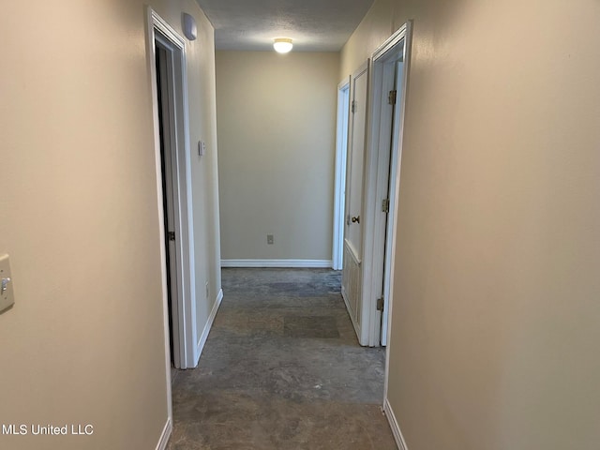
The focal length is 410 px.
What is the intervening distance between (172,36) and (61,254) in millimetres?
1509

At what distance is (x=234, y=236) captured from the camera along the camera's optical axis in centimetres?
491

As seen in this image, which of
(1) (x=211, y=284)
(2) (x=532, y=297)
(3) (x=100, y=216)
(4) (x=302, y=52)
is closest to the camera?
(2) (x=532, y=297)

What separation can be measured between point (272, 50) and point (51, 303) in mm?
3988

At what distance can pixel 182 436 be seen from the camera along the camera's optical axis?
2.15m

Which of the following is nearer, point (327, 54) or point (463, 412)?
point (463, 412)

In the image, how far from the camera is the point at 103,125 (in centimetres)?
133

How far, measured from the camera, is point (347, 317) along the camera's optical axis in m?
3.62

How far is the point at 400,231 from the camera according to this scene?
206 centimetres

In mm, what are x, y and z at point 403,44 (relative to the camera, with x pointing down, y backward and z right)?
(-959, -2186, 550)

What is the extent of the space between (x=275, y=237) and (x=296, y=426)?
113 inches

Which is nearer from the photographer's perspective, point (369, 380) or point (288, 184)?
point (369, 380)

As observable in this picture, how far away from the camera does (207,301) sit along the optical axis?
3268mm

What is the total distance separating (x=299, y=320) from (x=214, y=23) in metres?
2.55

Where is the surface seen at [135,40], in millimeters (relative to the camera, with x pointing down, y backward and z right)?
(-721, -1610, -644)

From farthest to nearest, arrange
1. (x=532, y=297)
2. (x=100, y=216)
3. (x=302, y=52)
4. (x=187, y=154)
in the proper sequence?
(x=302, y=52), (x=187, y=154), (x=100, y=216), (x=532, y=297)

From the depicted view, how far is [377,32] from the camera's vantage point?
265 centimetres

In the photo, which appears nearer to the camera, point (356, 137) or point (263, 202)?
point (356, 137)

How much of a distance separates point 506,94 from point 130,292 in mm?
1433

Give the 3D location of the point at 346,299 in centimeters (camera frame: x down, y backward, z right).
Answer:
(70, -387, 44)

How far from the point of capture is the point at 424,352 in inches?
67.6

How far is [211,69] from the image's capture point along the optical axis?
11.1 ft

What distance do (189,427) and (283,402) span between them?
542 millimetres
